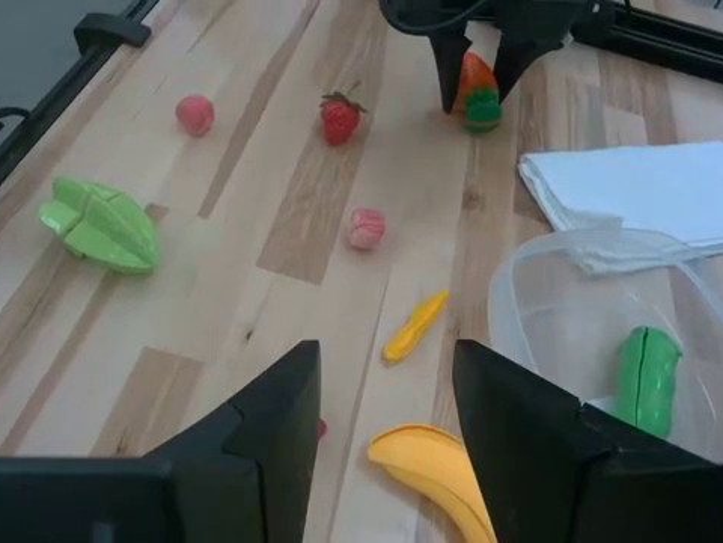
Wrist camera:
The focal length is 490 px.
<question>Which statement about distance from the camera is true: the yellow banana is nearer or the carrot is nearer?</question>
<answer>the yellow banana is nearer</answer>
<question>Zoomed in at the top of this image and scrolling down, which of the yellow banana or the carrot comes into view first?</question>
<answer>the carrot</answer>
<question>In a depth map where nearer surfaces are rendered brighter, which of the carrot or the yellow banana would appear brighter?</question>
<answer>the yellow banana</answer>
